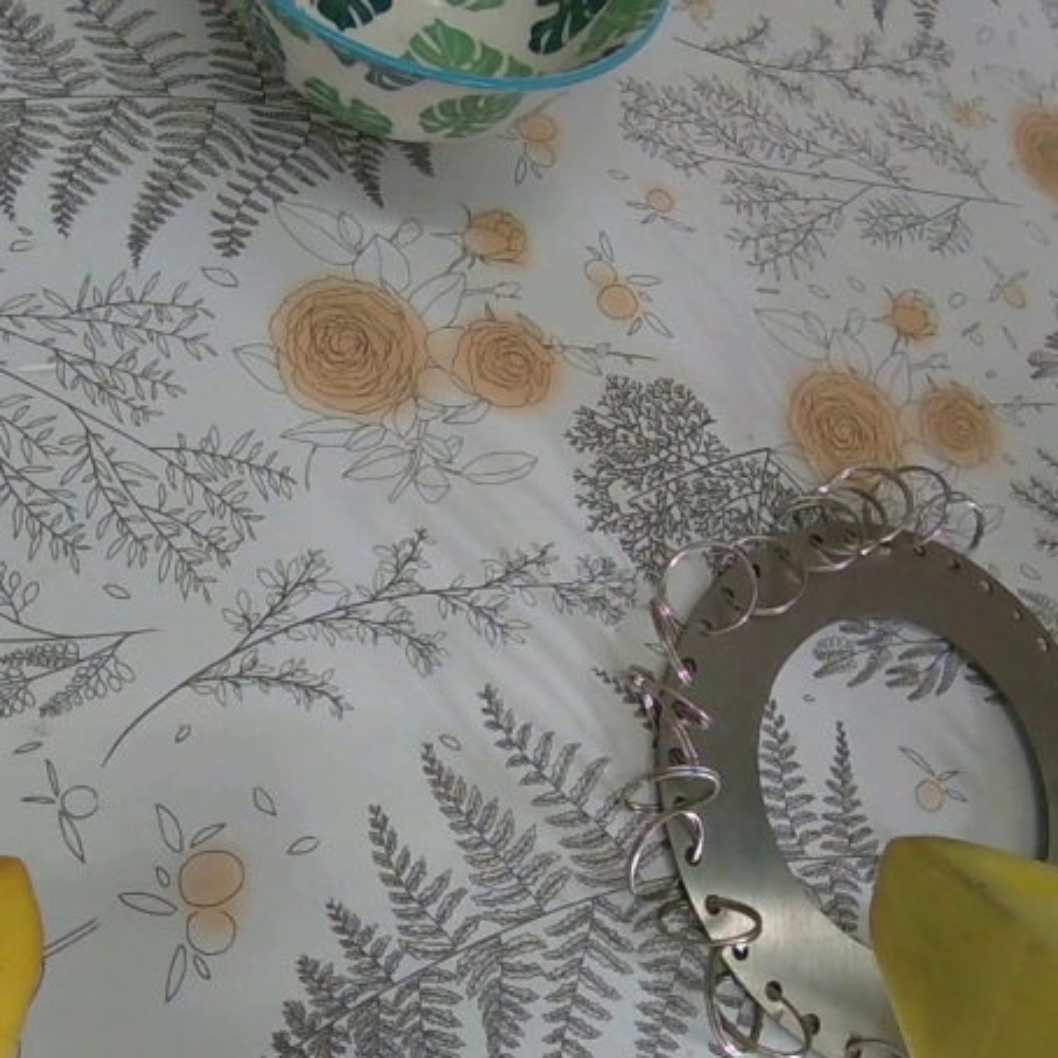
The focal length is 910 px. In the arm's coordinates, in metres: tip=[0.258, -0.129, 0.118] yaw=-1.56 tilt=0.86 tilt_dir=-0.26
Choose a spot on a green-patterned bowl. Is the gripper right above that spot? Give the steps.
Green-patterned bowl: at (450, 47)
Going straight down, the gripper lands at: (306, 901)
Offset right in the image ≈ 0.028 m
Offset up in the image ≈ 0.228 m
Image right, in the arm's axes = (cos(yaw), sin(yaw)) = (cos(-1.56), sin(-1.56)) = (0.011, -1.000)
Image up, in the arm's axes = (-sin(yaw), cos(yaw)) = (1.000, 0.011)
Move = offset right · image right + offset up · image up = 0.028 · (0.011, -1.000) + 0.228 · (1.000, 0.011) = (0.228, -0.025) m
Target = tip + move = (0.258, -0.129) + (0.228, -0.025) = (0.486, -0.154) m
Distance to move = √(0.228² + (-0.025)²) = 0.229 m
Lined up (within 0.02 m)? 0.229 ≥ 0.02, so no
